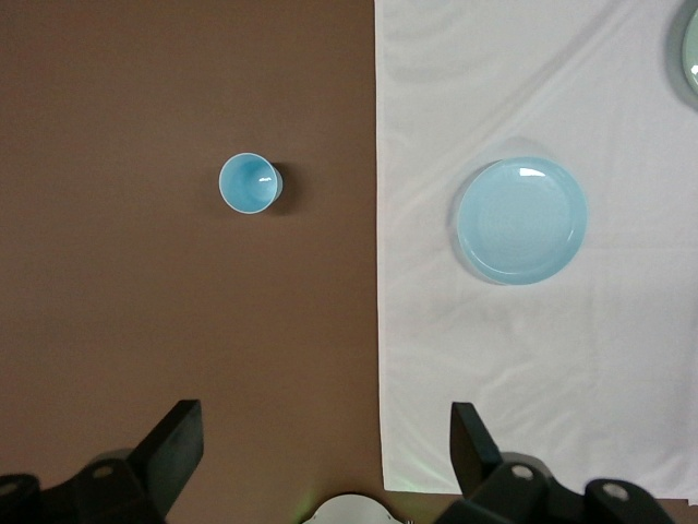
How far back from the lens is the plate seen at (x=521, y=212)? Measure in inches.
24 inches
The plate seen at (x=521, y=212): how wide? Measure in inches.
7 inches
